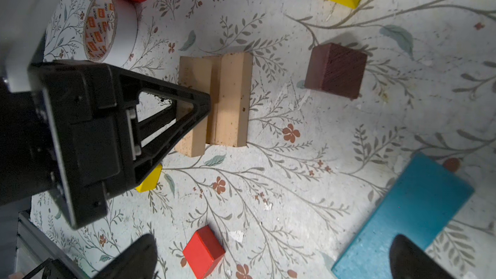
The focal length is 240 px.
For this photo, is the blue plank at 407,227 or the red cube at 203,251 closer to the camera?
A) the blue plank
B) the red cube
A
How wide does the red cube at 203,251 measure?
A) 3 cm
B) 2 cm
A
If you measured straight from the red cube at 203,251 to the blue plank at 407,227 with a ruler, what would you get?
A) 55 cm
B) 17 cm
C) 37 cm
D) 25 cm
B
